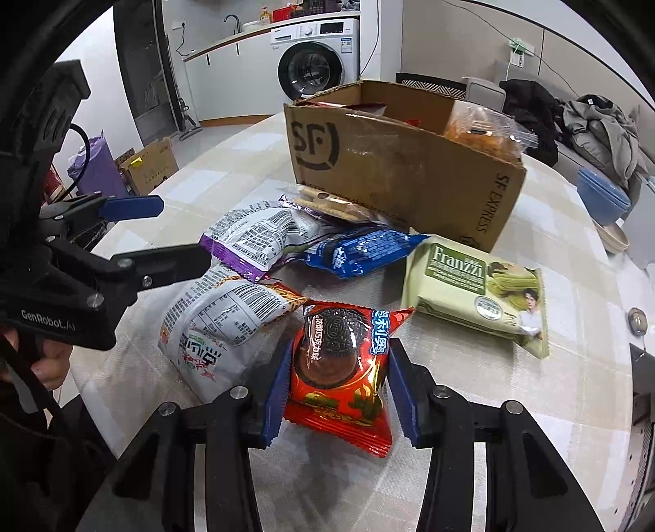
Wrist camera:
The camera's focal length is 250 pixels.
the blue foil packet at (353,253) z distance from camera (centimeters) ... 17
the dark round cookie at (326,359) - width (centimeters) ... 3
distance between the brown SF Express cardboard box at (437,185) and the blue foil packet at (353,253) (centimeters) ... 9
